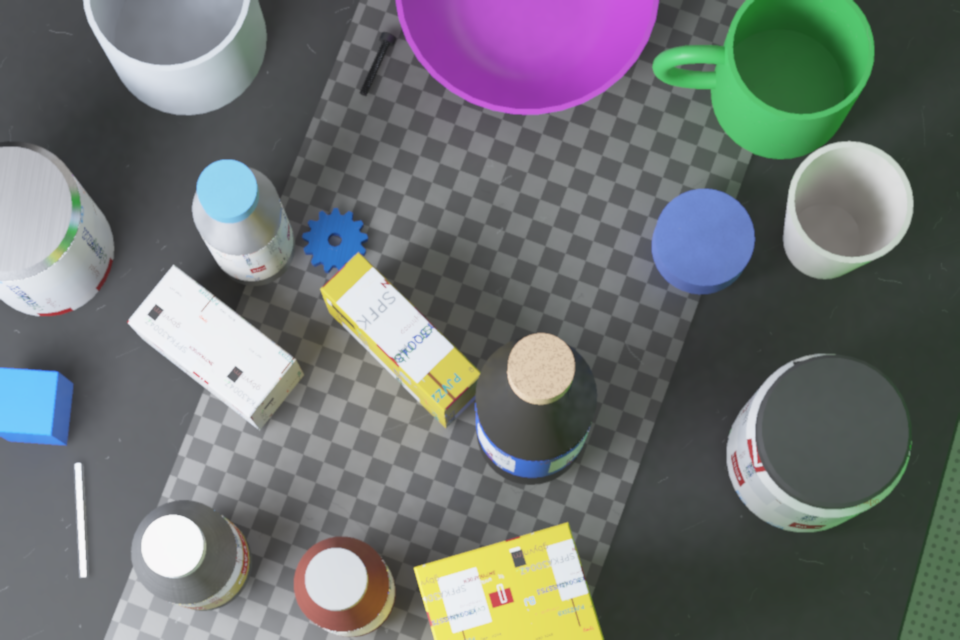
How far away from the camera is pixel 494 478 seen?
120.1cm

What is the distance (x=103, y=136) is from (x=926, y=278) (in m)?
0.473

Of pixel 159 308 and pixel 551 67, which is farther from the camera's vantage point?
pixel 551 67

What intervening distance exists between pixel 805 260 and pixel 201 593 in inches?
14.55

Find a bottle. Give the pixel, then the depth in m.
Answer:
[191,556], 1.070 m

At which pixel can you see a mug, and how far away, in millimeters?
(781,72), 1238 millimeters

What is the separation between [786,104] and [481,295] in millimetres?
205

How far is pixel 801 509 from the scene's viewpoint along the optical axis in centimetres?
110.1

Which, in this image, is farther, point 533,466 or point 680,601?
point 680,601

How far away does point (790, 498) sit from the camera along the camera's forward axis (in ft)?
3.609

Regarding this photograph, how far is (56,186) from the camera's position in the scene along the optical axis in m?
1.120

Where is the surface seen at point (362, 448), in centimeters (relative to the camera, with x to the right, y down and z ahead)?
(-6.5, 7.1, 120.4)

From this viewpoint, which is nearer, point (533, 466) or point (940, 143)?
point (533, 466)

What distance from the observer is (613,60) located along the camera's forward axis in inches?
48.01

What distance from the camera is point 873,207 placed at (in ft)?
3.907

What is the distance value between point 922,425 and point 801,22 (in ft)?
0.774

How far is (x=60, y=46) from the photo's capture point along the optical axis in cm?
124.8

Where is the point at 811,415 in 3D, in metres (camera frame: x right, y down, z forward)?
(0.166, 0.048, 1.091)

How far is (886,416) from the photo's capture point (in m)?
1.090
